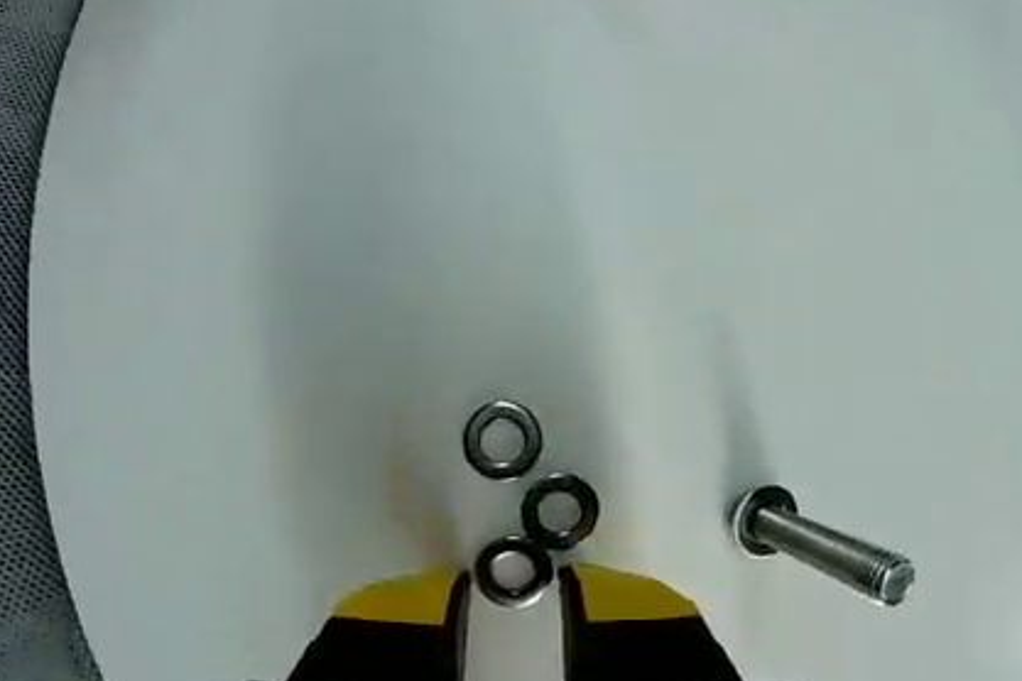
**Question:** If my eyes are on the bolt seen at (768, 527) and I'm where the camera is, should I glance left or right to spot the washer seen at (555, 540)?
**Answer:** Left.

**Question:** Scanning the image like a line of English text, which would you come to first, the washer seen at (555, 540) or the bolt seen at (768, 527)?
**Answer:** The washer.

